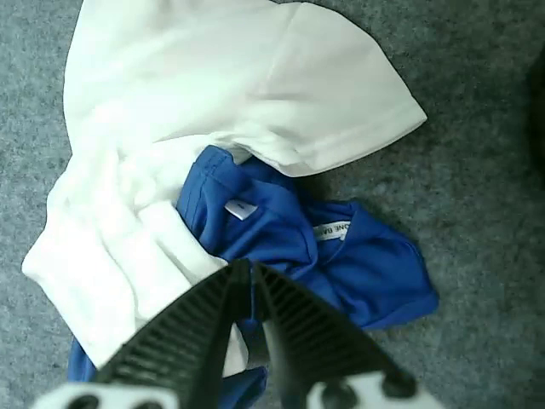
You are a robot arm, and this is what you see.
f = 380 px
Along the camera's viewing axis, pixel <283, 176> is 226 millimetres out.
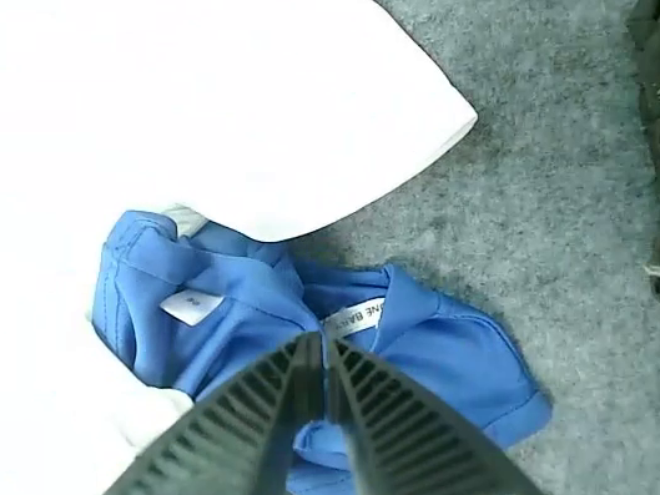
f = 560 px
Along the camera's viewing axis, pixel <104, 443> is 187 millimetres out.
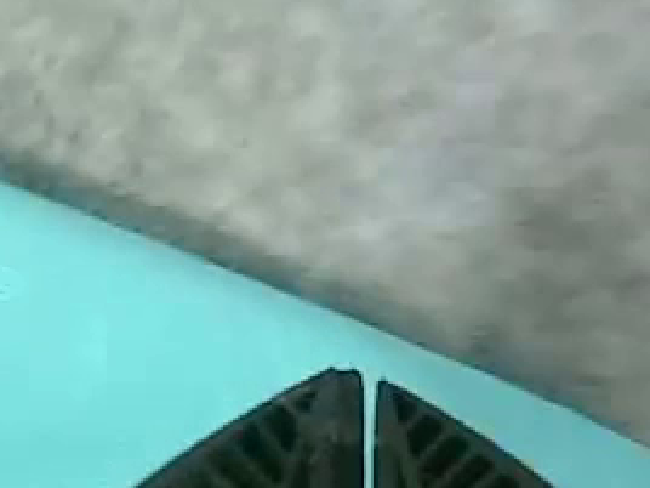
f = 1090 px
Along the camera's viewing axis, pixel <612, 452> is 163 millimetres out.
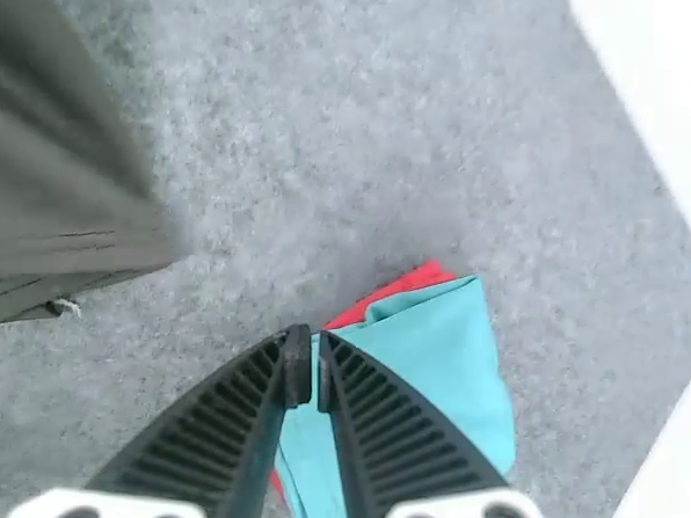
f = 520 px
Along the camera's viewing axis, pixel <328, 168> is 330 millimetres out.
